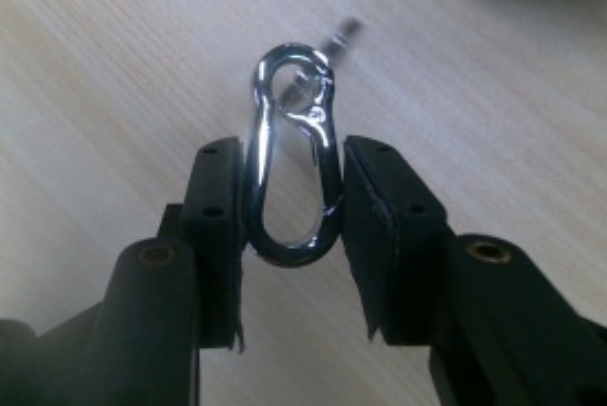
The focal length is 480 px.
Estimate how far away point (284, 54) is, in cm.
10.5
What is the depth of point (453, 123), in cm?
13.1
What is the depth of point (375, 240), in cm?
8.2
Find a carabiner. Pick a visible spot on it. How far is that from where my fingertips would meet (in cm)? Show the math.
Where the fingertips would meet: pixel (287, 176), depth ≈ 11.2 cm
Carabiner: pixel (311, 118), depth ≈ 10.6 cm
Forward = object depth − fingertip depth = 10.6 − 11.2 = -0.6 cm
Right of the fingertips ≈ 0.5 cm
Down from the fingertips ≈ -1.3 cm
Straight-line distance = √(forward² + right² + down²) = √((-0.6)² + 0.5² + (-1.3)²) = 1.5 cm
